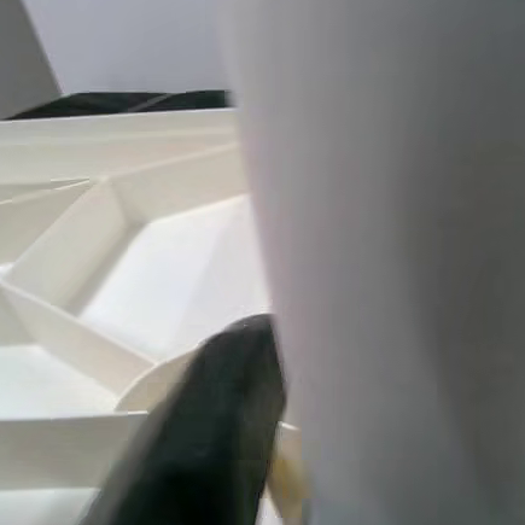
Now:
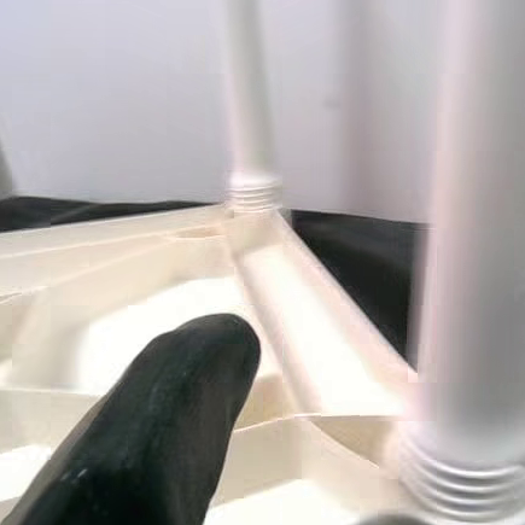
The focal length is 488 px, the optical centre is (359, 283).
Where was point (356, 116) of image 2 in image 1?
out of view
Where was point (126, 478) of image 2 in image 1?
on the gripper
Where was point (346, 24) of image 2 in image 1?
out of view
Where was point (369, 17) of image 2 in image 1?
out of view
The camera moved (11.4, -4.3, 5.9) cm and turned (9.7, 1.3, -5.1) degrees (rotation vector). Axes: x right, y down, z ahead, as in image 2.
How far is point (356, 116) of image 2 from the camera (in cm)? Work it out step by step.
Match in image 1: out of view, so can't triangulate
Estimated depth ≈ 48.5 cm
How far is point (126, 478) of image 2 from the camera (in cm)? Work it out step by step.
Match in image 1: it moves with the camera, so can't triangulate
Estimated depth ≈ 5.6 cm
